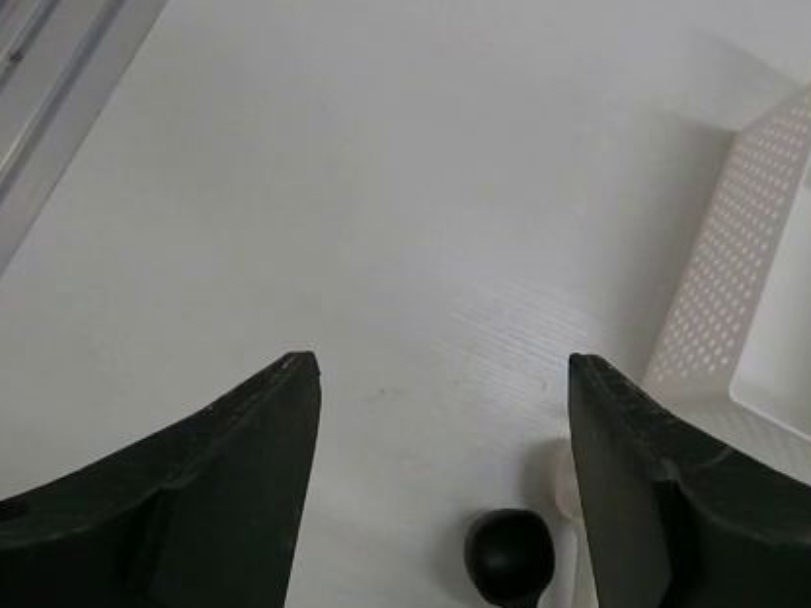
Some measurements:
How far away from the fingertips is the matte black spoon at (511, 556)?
approximately 26.6 cm
